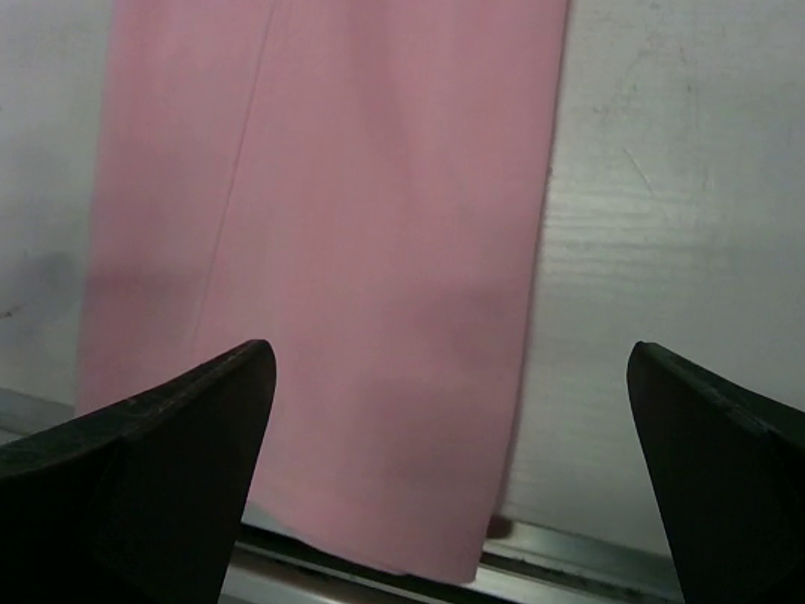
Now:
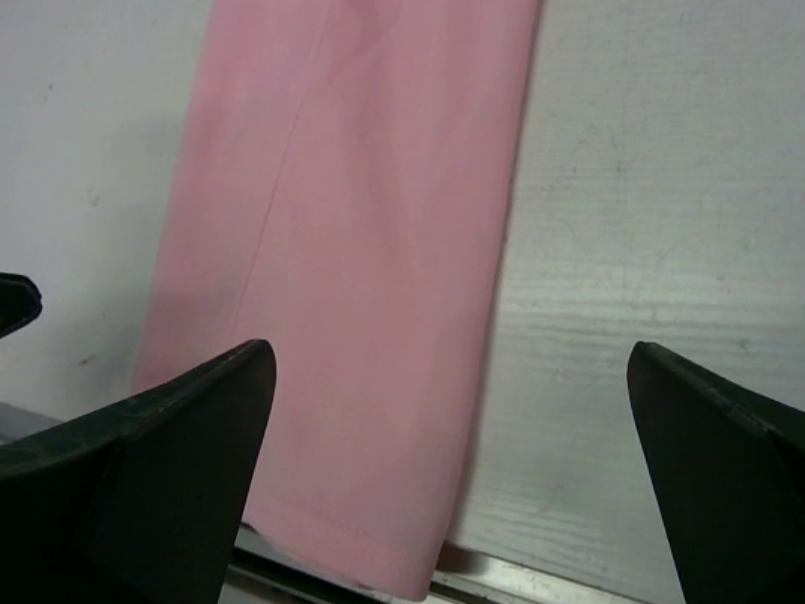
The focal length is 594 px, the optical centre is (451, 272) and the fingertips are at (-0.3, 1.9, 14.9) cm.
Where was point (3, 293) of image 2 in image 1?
out of view
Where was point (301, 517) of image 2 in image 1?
[316, 495]
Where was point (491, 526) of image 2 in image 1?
[540, 496]
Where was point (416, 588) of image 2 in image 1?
[465, 571]
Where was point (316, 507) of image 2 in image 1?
[334, 484]
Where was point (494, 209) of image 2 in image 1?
[537, 135]
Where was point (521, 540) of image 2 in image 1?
[570, 509]
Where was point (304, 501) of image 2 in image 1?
[319, 478]
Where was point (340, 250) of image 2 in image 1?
[340, 186]
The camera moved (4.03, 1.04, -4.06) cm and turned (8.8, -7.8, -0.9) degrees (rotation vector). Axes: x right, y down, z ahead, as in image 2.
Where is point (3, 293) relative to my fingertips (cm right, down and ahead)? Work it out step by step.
In image 1: out of view, so can't triangulate
Depth by eye ~ 21.3 cm
Right of the camera ~ -16.3 cm
Down from the camera ~ 0.8 cm
From the fingertips = (right, down, depth) - fingertips = (-16.3, 0.8, 21.3) - (-0.3, 1.9, 14.9) = (-16.0, -1.1, 6.4) cm
Between the fingers? no
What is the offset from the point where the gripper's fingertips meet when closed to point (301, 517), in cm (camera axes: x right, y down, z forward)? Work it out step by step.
In image 1: (316, 495)
Lens distortion: small
Without the rotation = (316, 495) rotated by (-8.8, 7.8, 0.9) degrees = (388, 598)
Disparity in x = 388 - 301 = 87 px
Pixels from centre = 388 - 451 = -63 px
Depth = (focal length * move right - pixels from centre * move ahead) / disparity = (594 * 4.03 - (-63) * (-4.06)) / 87 = (2393.82 - 255.78) / 87 = 2138.04 / 87 = 24.6 cm
Right of the camera = (x - centre x) * depth / focal length = (301 - 451) * 24.6 / 594 = -6.2 cm
Down from the camera = (y - centre y) * depth / focal length = (517 - 272) * 24.6 / 594 = 10.1 cm
From the fingertips = (right, down, depth) - fingertips = (-6.2, 10.1, 24.6) - (-0.3, 1.9, 14.9) = (-5.9, 8.2, 9.7) cm
Between the fingers? no
